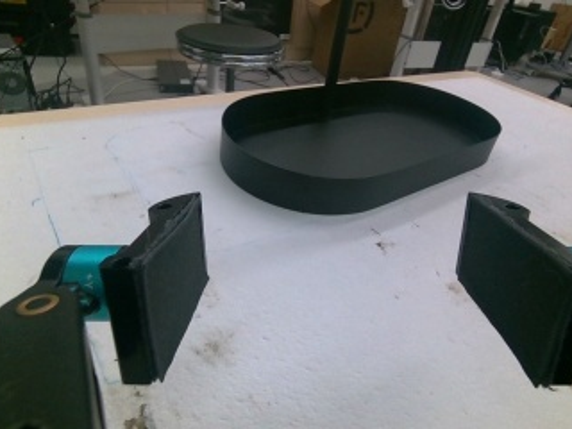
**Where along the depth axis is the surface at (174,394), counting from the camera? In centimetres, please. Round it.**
The camera is 16 cm from the surface at (174,394).

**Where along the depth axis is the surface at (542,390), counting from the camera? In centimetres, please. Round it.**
The camera is 18 cm from the surface at (542,390).

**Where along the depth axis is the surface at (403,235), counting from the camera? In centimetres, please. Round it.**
The camera is 27 cm from the surface at (403,235).

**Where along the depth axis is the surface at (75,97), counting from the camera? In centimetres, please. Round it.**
The camera is 180 cm from the surface at (75,97).

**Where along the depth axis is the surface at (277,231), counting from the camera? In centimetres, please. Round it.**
The camera is 25 cm from the surface at (277,231).

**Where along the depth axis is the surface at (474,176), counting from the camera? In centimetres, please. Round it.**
The camera is 36 cm from the surface at (474,176).

